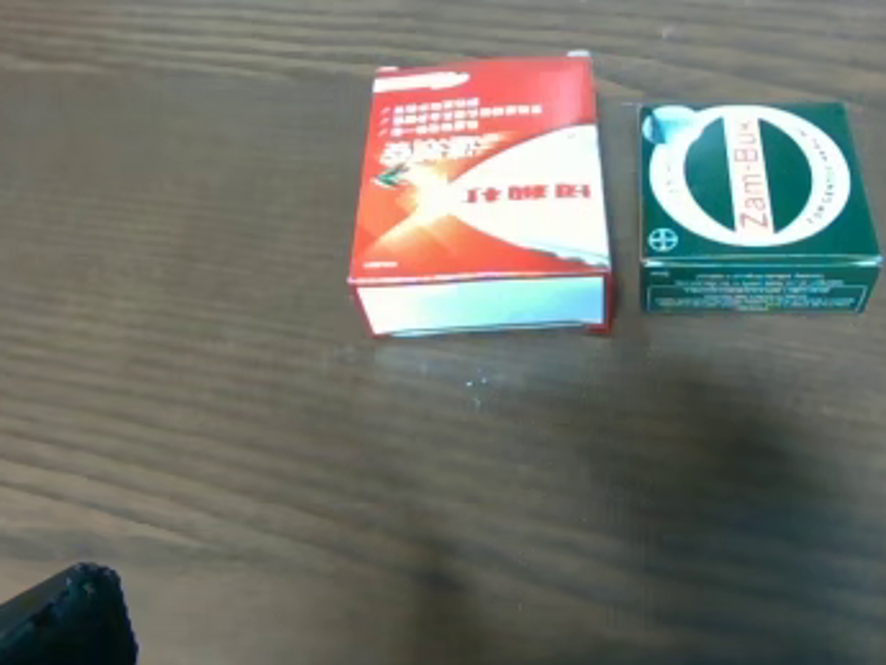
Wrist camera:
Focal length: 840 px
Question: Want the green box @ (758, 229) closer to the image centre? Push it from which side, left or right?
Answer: Right

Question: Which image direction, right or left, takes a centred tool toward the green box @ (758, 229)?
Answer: Right

